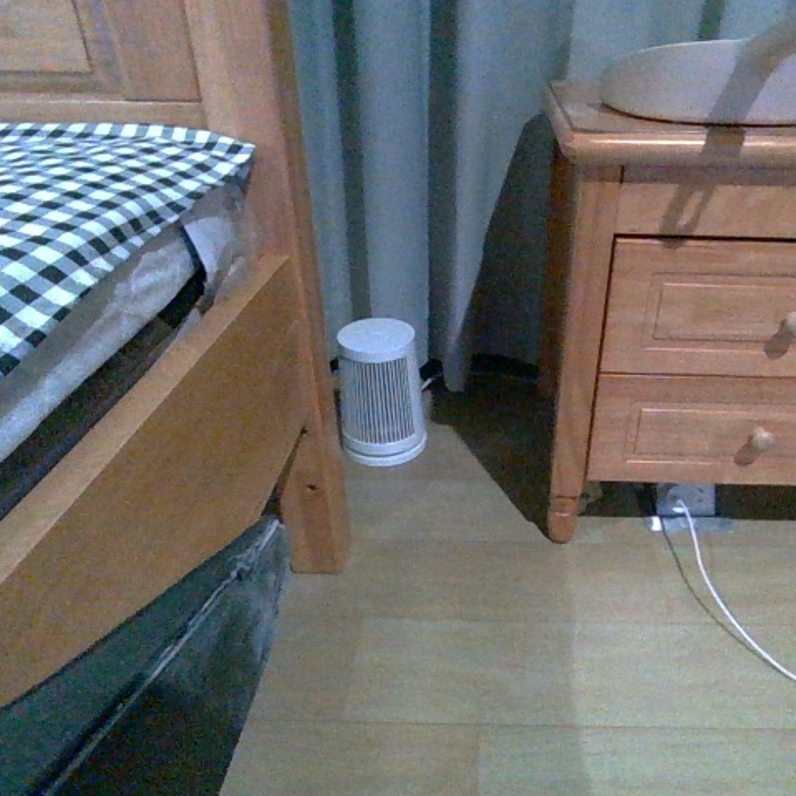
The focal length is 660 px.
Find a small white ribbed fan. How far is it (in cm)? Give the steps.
Location: (382, 422)
Edges: (376, 318), (385, 464)
Size in pixels = √((385 − 376)² + (464 − 318)²) = 146 px
Actual size ≈ 21.1 cm
Distance = focal length × actual size / size in pixels = 660 × 21.1 / 146 = 95.4 cm
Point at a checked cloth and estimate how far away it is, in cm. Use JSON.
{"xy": [62, 199], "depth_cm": 36.3}
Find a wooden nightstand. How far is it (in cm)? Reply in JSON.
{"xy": [783, 305], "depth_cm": 67.5}
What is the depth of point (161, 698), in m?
0.067
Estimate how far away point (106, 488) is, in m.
0.313
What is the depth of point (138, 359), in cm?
40.0
